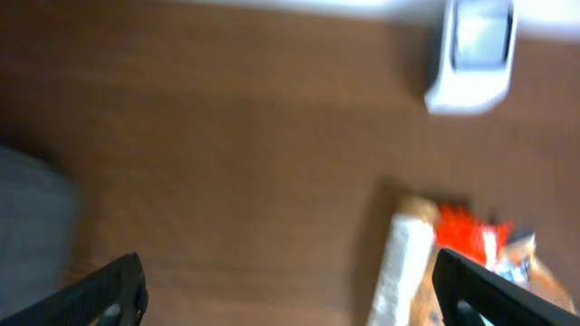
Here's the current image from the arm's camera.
point-to-point distance the surface at (395, 240)–the surface at (372, 233) (inches): 1.3
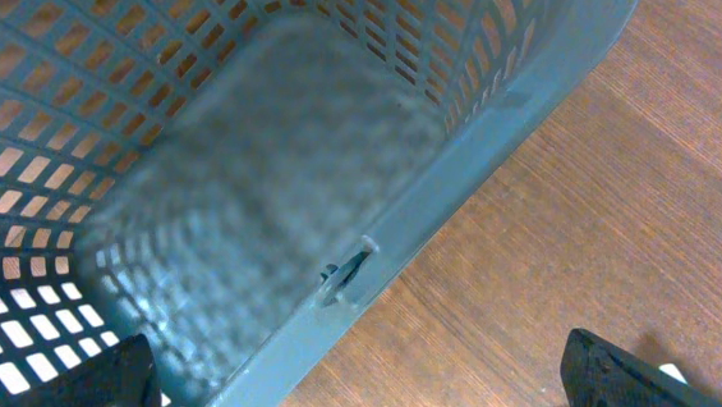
point-to-point distance the surface at (611, 406)–the surface at (294, 136) (inches): 14.3
